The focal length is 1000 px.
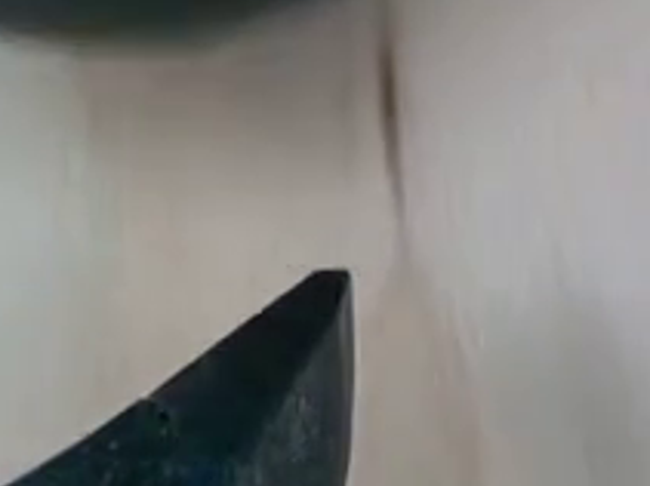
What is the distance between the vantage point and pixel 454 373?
5.52 inches

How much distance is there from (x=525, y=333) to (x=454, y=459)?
2.0 cm

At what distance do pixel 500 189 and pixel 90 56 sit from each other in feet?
0.205

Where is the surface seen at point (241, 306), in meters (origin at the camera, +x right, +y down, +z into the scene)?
(-0.011, 0.008, 0.143)

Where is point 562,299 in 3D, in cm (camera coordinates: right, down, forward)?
(3.4, 0.8, 14.1)

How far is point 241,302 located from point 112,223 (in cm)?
2.2

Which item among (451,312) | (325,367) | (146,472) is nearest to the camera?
(146,472)

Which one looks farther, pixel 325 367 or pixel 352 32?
pixel 352 32

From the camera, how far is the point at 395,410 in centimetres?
14.0

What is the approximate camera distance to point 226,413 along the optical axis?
75mm

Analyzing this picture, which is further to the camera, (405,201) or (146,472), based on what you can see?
(405,201)

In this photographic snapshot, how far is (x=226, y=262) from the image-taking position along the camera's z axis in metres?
0.144

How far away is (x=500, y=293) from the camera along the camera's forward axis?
0.141m

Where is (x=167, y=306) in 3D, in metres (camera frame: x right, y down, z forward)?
(-0.021, 0.008, 0.143)

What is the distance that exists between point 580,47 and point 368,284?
4.7 centimetres

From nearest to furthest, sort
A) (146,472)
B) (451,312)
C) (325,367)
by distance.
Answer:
(146,472) → (325,367) → (451,312)

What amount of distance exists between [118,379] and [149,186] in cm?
2.7

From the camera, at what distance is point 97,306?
14.4 centimetres

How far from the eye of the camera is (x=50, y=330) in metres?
0.144

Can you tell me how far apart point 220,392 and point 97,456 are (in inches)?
0.46

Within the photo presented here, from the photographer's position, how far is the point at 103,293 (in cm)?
14.4

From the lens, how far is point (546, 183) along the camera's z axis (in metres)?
0.143

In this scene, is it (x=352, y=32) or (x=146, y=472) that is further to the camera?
(x=352, y=32)
